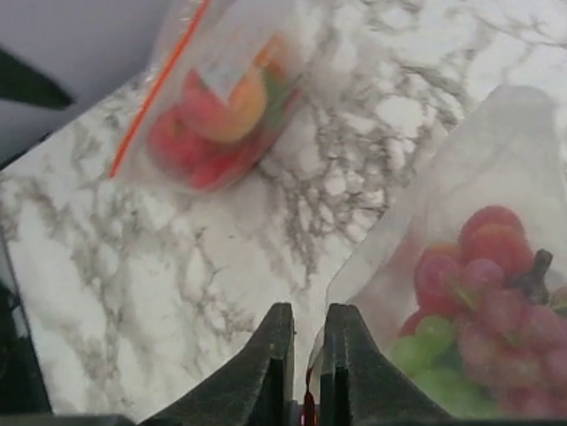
[request] Quick one: depth of point (214, 225)?
[reply] approx. 59.7 cm
[request] Can you tell how far point (326, 187) is from the camera?
[reply] approx. 56.7 cm
[request] Roughly how far is point (56, 46) from point (189, 182) in the actual scene?
[reply] approx. 30.1 cm
